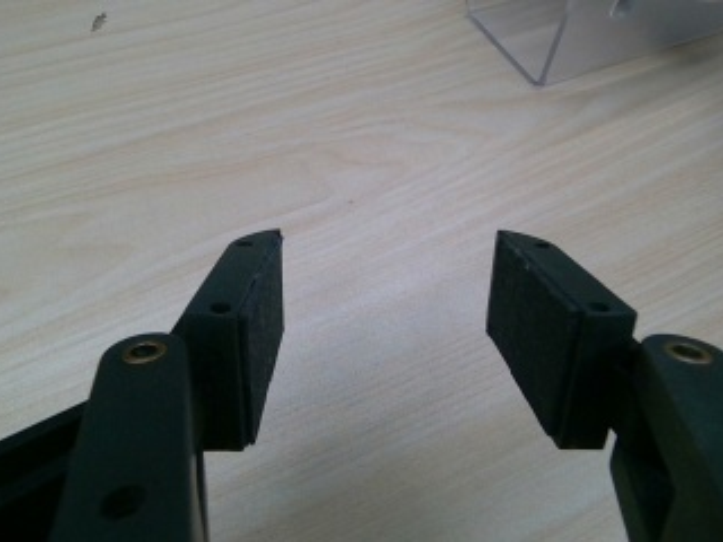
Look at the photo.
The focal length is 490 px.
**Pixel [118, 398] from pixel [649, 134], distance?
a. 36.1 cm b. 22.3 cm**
b

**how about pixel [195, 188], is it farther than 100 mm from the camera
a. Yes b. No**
a

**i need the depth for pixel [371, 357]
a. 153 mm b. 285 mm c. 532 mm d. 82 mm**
a

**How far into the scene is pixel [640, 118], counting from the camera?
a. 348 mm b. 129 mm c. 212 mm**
c

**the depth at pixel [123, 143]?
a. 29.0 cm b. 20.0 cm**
b

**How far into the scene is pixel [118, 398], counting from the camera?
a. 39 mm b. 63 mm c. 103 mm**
b

